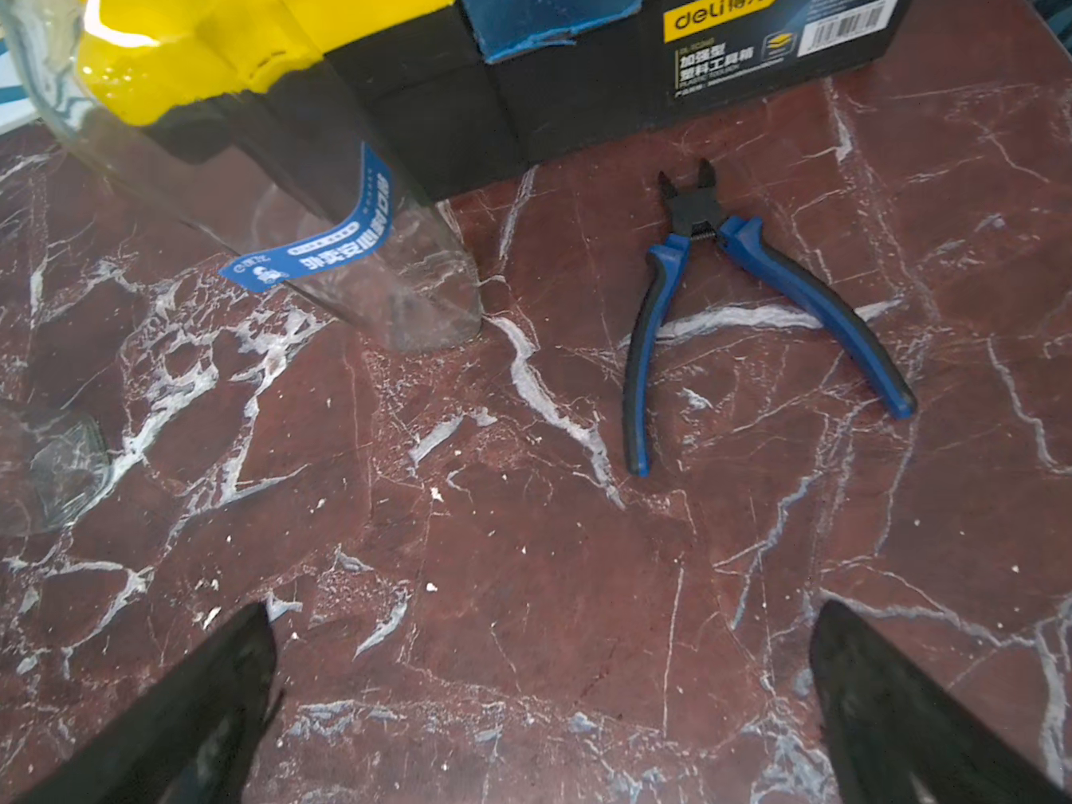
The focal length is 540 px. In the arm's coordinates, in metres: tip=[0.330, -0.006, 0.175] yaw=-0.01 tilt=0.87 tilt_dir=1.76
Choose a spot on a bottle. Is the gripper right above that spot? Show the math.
Bottle: pixel (176, 80)
Going straight down, the gripper lands at: (620, 589)
Gap right in the image ~ -0.081 m
Gap up in the image ~ 0.106 m
Image right, in the arm's axes = (cos(yaw), sin(yaw)) = (cos(-0.01), sin(-0.01)) = (1.000, -0.010)
Image up, in the arm's axes = (-sin(yaw), cos(yaw)) = (0.010, 1.000)
Move = gap right * image right + gap up * image up = -0.081 * (1.000, -0.010) + 0.106 * (0.010, 1.000) = (-0.080, 0.107) m
Target = tip + move = (0.330, -0.006) + (-0.080, 0.107) = (0.250, 0.101) m
Distance to move = sqrt((-0.080)**2 + 0.107**2) = 0.134 m
Lined up (within 0.02 m)? 0.134 >= 0.02, so no
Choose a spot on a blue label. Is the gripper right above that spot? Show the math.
Blue label: pixel (357, 236)
Going straight down, the gripper lands at: (620, 589)
Gap right in the image ~ -0.075 m
Gap up in the image ~ 0.106 m
Image right, in the arm's axes = (cos(yaw), sin(yaw)) = (cos(-0.01), sin(-0.01)) = (1.000, -0.010)
Image up, in the arm's axes = (-sin(yaw), cos(yaw)) = (0.010, 1.000)
Move = gap right * image right + gap up * image up = -0.075 * (1.000, -0.010) + 0.106 * (0.010, 1.000) = (-0.074, 0.107) m
Target = tip + move = (0.330, -0.006) + (-0.074, 0.107) = (0.256, 0.101) m
Distance to move = sqrt((-0.074)**2 + 0.107**2) = 0.130 m
Lined up (within 0.02 m)? 0.130 >= 0.02, so no
